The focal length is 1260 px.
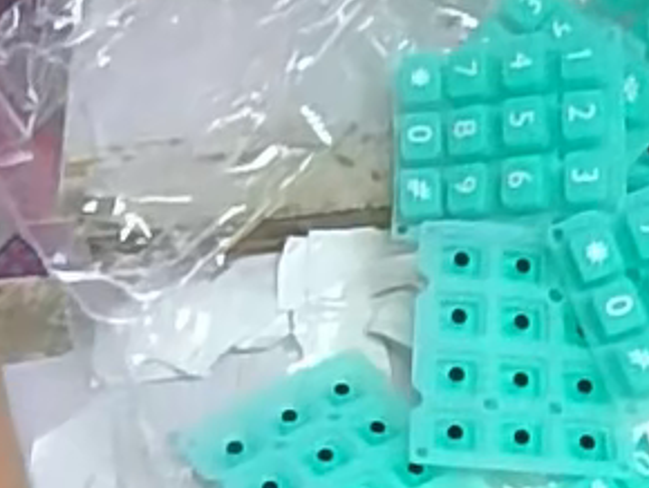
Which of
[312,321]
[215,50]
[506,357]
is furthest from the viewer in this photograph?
[215,50]

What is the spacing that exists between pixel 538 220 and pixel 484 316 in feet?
0.087

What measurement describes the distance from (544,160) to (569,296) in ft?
0.109

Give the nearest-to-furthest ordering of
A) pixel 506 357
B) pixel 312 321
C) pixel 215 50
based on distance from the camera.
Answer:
pixel 506 357
pixel 312 321
pixel 215 50

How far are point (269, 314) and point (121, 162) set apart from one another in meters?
0.060

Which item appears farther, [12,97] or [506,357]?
[12,97]

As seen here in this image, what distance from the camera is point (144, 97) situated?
345 mm

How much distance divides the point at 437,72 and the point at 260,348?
8.2 cm

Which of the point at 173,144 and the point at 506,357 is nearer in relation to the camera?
the point at 506,357

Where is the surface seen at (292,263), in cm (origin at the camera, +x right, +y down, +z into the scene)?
(-0.8, 0.5, 32.8)

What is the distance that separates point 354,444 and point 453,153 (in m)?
0.075

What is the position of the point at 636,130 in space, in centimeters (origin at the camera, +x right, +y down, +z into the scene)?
(7.6, -2.8, 30.3)

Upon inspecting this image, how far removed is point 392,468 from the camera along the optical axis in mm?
282

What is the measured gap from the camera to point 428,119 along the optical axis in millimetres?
312

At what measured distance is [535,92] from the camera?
301 mm

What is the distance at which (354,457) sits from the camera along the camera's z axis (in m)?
0.283

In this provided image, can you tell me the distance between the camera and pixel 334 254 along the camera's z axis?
330mm

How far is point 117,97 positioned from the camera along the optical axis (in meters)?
0.342

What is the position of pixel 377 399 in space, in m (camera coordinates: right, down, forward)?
(0.012, 0.037, 0.296)

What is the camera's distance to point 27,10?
36.2 cm

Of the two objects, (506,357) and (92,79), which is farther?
(92,79)

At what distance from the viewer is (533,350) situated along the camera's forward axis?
288mm

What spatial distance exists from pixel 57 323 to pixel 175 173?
4.9 centimetres
